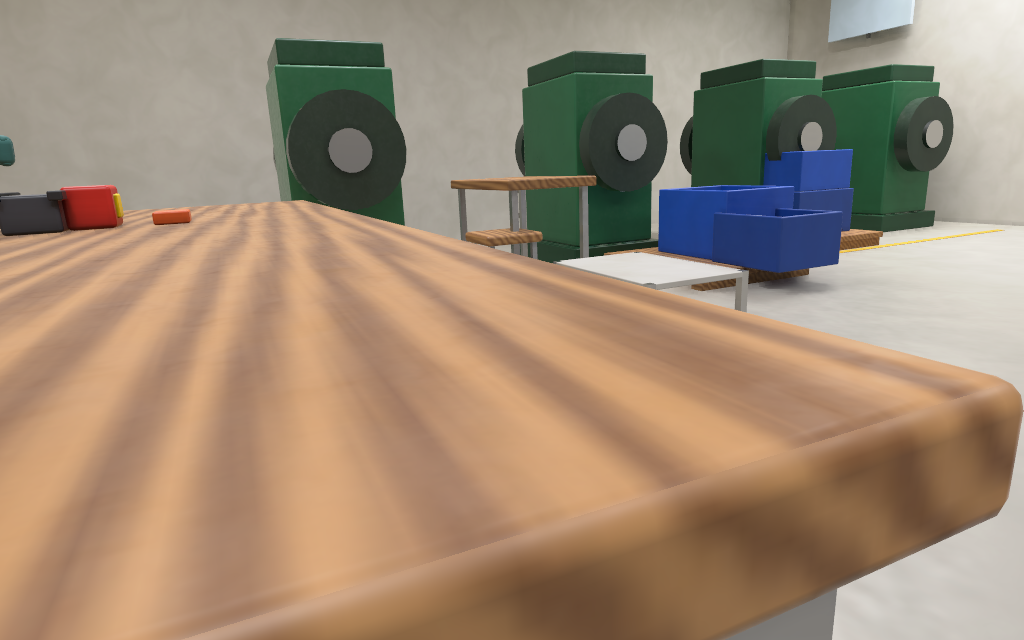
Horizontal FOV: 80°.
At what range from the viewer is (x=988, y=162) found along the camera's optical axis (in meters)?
6.78

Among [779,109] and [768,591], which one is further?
[779,109]

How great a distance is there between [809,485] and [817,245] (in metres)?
4.26

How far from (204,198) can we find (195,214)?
5.50 meters

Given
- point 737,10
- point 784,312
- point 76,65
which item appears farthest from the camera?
point 737,10

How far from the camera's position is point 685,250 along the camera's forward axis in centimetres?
467.0

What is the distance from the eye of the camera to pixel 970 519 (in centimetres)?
18.5

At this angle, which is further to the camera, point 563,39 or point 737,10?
point 737,10

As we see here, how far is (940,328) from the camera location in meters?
2.96

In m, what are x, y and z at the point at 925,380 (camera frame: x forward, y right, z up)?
(0.188, 0.128, -0.019)

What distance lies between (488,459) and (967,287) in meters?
4.64

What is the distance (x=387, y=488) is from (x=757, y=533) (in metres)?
0.09

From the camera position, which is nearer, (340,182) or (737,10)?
(340,182)

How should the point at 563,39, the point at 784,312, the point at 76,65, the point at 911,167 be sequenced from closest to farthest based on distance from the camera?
the point at 784,312
the point at 76,65
the point at 911,167
the point at 563,39

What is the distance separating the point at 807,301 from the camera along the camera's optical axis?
3.62m

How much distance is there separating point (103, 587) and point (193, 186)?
22.575ft

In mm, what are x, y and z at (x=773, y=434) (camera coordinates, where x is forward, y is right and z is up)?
(156, 67, -29)

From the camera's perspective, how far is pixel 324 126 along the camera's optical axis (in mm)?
3866

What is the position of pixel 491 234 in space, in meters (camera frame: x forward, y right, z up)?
(3.503, -0.118, 0.494)

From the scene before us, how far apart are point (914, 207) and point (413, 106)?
18.766 feet

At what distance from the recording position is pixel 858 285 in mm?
3994

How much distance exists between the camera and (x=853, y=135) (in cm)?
671.9

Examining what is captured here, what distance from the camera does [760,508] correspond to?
14.2 cm
